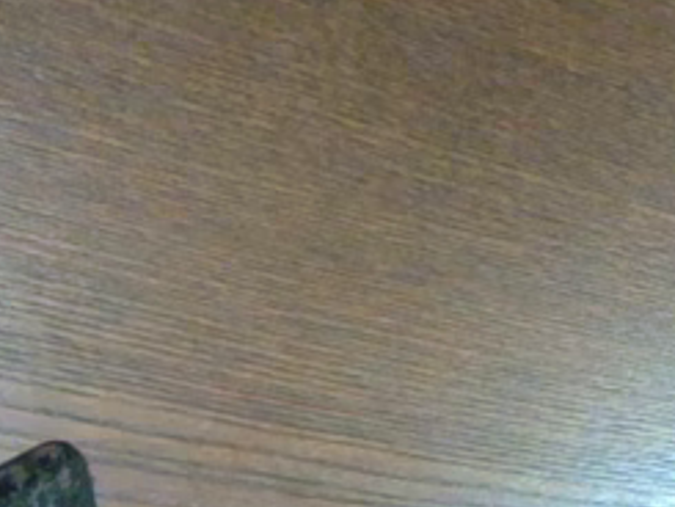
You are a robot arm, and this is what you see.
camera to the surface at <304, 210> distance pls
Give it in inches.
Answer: Around 8.9 inches.
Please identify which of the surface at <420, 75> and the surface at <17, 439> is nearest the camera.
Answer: The surface at <420, 75> is closest.
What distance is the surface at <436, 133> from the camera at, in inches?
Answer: Approximately 8.5 inches.
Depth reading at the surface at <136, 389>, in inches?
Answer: It's 9.7 inches away.
